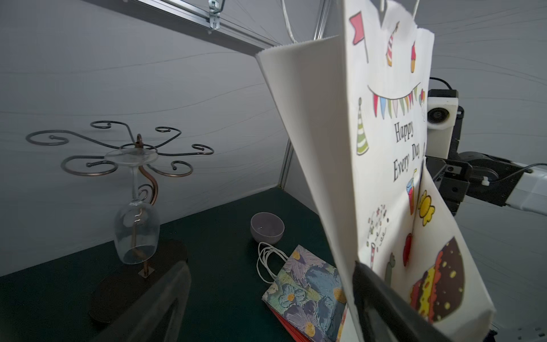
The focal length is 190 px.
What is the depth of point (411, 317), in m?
0.062
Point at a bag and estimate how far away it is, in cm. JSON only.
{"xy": [369, 82], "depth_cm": 10.0}
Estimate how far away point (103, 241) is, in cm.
51.2
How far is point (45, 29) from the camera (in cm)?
32.4
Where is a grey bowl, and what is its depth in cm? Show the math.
Position in the image: (266, 225)
Edge pixels: (250, 225), (284, 230)
Size in the image = sqrt((284 - 250)^2 + (230 - 225)^2) = 34 px
True size ≈ 11.2 cm
Depth = focal length * true size / size in the image = 190 * 11.2 / 34 = 62.6 cm
